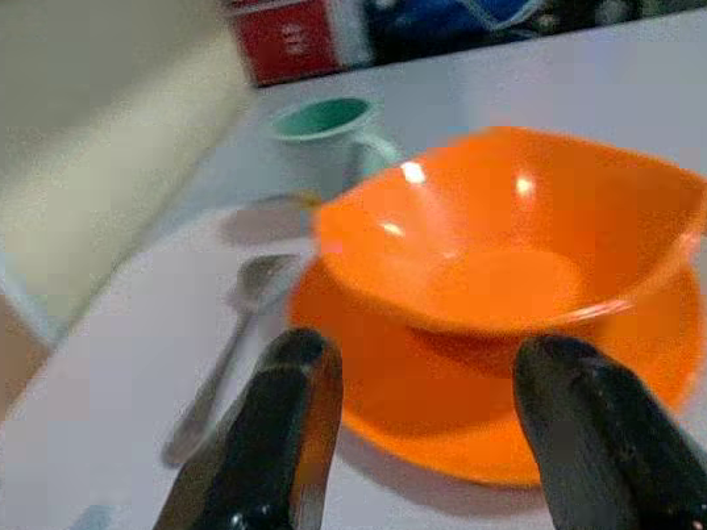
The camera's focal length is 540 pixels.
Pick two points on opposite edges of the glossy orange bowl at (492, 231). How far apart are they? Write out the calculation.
True span ≈ 19.1 cm
Edges: (316, 231), (705, 231)
Apparent span = 705 - 316 = 389 px
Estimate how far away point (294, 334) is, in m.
0.091
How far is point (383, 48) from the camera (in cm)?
84.9
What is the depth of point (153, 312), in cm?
38.6
